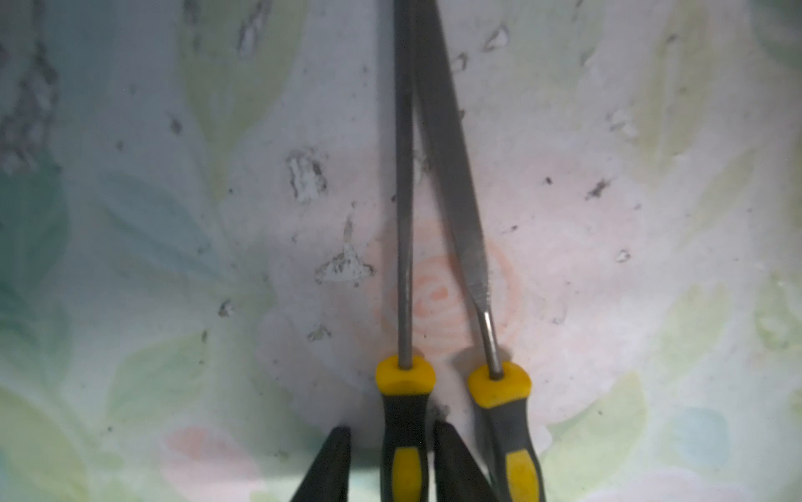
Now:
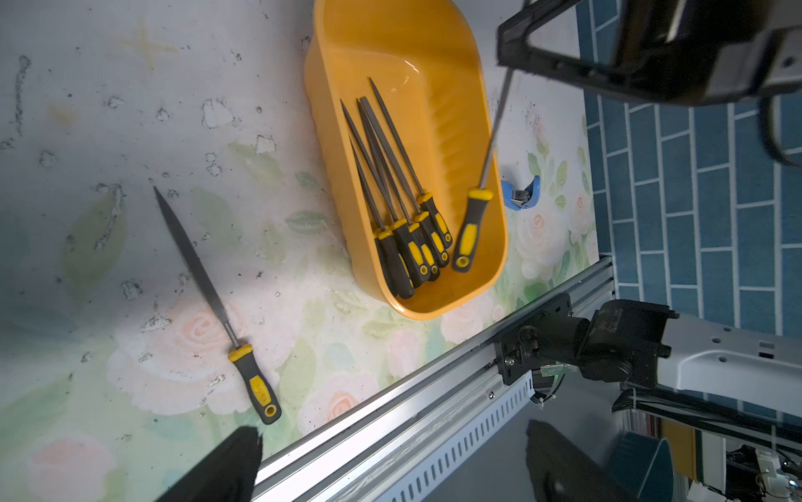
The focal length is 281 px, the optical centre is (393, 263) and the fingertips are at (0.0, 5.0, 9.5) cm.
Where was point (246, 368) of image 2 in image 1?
[506, 429]
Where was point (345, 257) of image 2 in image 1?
out of view
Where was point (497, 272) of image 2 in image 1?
out of view
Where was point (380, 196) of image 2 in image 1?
out of view
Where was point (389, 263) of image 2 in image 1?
out of view
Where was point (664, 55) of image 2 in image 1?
out of view
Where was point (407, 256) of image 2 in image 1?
out of view
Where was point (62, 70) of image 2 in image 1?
out of view
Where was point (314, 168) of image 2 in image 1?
out of view
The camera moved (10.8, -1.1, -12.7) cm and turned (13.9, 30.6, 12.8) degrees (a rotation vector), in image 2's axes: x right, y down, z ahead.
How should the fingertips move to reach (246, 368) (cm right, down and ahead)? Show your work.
Match in image 1: (506, 429)
Lens distortion: small
With the camera's turn undone = (506, 429) rotated by (-13.9, -30.6, -12.8) degrees = (400, 497)
Disparity in x = 400 − 246 = 154 px
Pixels from centre = 400 − 393 = 7 px
Depth = (focal length × move right − pixels from centre × move ahead) ÷ disparity = (281 × 10.8 − 7 × (-12.7)) ÷ 154 = (3034.8 − (-88.9)) ÷ 154 = 3123.7 ÷ 154 = 20.3 cm
Right of the camera ≈ -10.6 cm
Down from the camera ≈ 7.1 cm
Offset = (right, down, depth) − fingertips = (-10.6, 7.1, 20.3) − (0.0, 5.0, 9.5) = (-10.6, 2.1, 10.8) cm
Between the fingers? no
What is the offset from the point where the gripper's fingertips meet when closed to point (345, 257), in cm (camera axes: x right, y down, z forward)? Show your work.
Match in image 1: out of view, so can't triangulate
Depth ≈ 25.9 cm
Right of the camera = (x − centre x) × depth ÷ focal length = (345 − 393) × 25.9 ÷ 281 = -4.4 cm
Down from the camera = (y − centre y) × depth ÷ focal length = (257 − 263) × 25.9 ÷ 281 = -0.6 cm
Offset = (right, down, depth) − fingertips = (-4.4, -0.6, 25.9) − (0.0, 5.0, 9.5) = (-4.4, -5.6, 16.4) cm
Between the fingers? no
